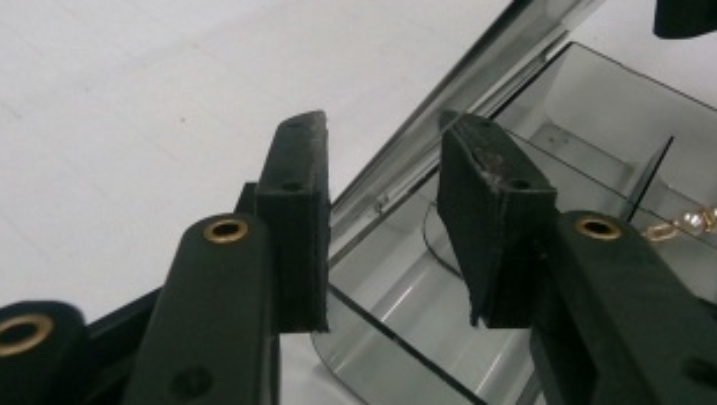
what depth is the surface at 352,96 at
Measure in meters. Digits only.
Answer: 0.256
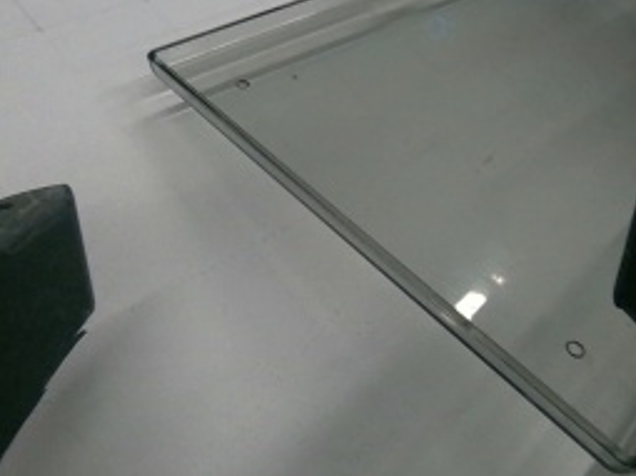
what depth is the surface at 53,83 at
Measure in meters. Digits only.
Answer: 0.134
